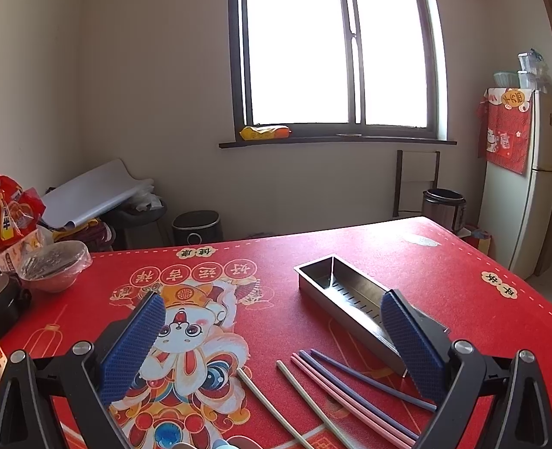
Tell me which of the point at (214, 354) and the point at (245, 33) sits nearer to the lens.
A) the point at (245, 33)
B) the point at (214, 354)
B)
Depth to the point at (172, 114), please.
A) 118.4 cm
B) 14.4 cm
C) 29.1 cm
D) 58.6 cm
A)
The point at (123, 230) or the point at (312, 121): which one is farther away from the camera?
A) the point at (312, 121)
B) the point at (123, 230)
A)
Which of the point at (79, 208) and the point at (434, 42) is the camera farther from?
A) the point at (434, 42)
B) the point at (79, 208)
A)
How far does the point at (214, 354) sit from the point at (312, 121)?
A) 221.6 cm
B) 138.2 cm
B)
